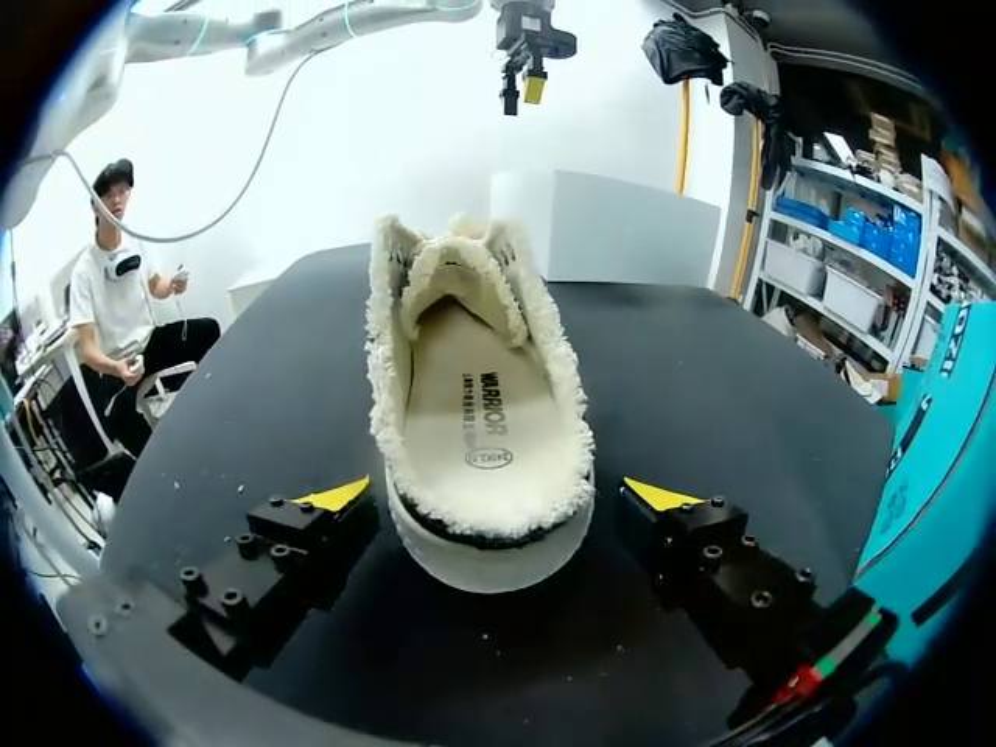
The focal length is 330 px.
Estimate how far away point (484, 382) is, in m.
0.161
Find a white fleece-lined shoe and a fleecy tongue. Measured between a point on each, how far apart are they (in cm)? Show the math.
White fleece-lined shoe: at (483, 434), depth ≈ 12.9 cm
Fleecy tongue: at (455, 268), depth ≈ 15.2 cm
Gap in the image plane ≈ 7.7 cm
Depth gap = 15.2 − 12.9 = 2.3 cm
Distance = √(gap in the image plane² + depth gap²) = √(7.7² + 2.3²) = 8.0 cm
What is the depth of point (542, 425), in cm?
13.0
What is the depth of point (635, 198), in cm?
35.1
